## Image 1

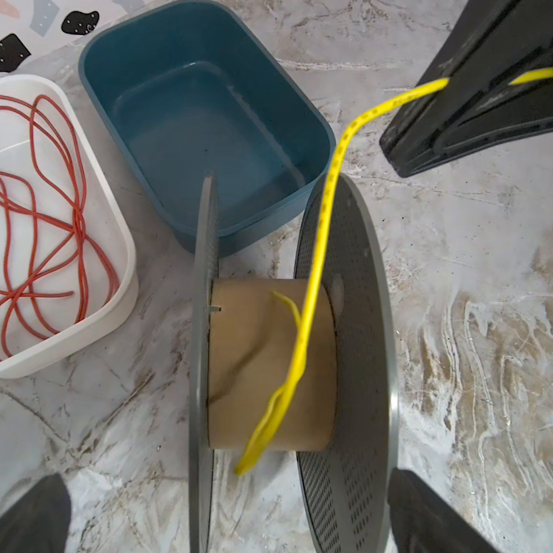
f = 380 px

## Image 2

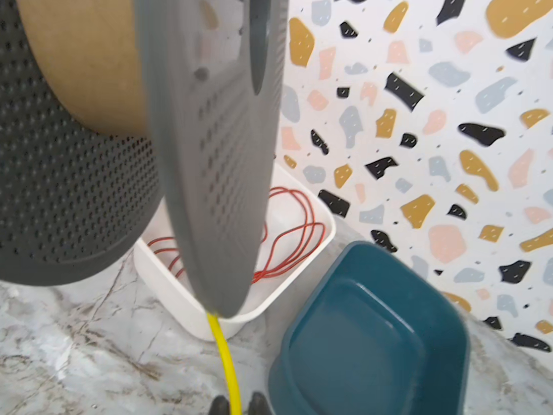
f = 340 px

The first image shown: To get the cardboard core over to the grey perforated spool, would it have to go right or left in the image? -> right
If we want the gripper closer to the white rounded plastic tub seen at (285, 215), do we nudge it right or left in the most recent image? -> right
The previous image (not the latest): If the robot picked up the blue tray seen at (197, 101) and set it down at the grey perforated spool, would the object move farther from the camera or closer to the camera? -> closer
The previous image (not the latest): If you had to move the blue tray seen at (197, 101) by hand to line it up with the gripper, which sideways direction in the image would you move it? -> right
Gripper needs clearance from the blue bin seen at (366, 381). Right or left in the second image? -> left
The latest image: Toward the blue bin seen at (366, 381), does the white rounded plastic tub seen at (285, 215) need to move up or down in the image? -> down
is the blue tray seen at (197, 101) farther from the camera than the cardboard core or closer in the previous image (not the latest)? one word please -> farther
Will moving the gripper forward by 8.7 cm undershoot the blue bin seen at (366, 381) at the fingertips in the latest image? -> yes
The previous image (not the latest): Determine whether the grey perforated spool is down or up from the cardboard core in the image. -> down
